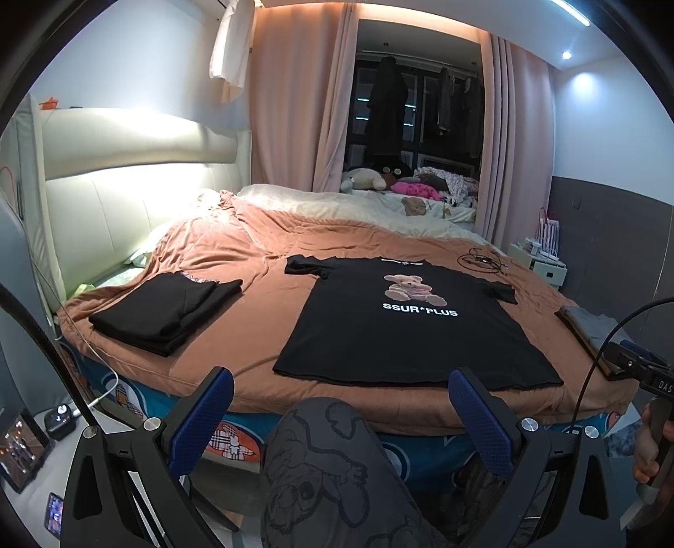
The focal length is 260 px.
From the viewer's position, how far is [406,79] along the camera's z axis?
2.161 metres

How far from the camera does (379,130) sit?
2.014 metres

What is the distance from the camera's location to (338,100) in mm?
1532

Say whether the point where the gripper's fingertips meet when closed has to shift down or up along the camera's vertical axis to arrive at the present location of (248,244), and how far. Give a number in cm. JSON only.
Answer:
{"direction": "up", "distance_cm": 22.1}

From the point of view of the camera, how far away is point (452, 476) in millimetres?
425

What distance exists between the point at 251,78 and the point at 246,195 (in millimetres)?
1211

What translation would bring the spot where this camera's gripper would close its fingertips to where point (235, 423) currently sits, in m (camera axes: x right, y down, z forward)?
(-0.184, 0.206, 0.270)

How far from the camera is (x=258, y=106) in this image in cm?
166.7

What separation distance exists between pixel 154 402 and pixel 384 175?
2.467 m

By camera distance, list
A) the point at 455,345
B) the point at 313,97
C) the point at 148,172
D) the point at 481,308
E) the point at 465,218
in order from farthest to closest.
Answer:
the point at 465,218 > the point at 313,97 > the point at 148,172 > the point at 481,308 > the point at 455,345

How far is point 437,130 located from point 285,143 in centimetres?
164.0

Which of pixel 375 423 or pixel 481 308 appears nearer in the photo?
pixel 375 423

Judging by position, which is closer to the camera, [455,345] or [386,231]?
[455,345]

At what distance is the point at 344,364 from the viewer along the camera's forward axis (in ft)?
1.431

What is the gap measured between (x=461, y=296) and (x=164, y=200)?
4.203 feet

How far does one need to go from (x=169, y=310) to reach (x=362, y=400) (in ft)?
1.404

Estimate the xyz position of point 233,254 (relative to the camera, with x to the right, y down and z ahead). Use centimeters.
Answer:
(-38.0, -13.6, 89.1)

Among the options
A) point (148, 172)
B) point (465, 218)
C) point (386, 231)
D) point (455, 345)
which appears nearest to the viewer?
point (455, 345)

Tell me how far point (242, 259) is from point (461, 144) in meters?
2.411

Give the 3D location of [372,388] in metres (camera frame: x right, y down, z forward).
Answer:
(0.058, 0.155, 0.391)

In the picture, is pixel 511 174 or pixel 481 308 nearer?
pixel 481 308

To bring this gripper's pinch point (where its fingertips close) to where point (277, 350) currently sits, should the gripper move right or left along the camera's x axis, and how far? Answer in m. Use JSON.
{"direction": "left", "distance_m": 0.112}

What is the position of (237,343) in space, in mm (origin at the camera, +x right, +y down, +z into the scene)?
(-196, 102, 480)

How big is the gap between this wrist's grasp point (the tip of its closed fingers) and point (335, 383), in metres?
0.287

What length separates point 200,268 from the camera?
0.803 meters

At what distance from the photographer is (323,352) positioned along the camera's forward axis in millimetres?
465

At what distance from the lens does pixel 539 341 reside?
534mm
